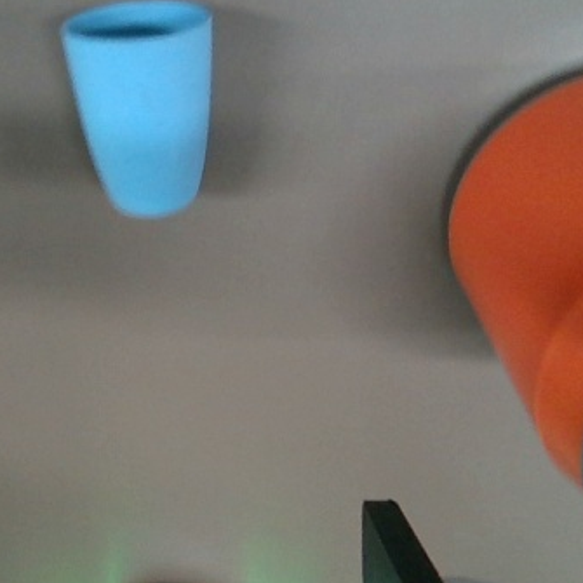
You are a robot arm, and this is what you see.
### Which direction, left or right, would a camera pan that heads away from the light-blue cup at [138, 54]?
right

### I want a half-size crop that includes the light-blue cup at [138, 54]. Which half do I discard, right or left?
right

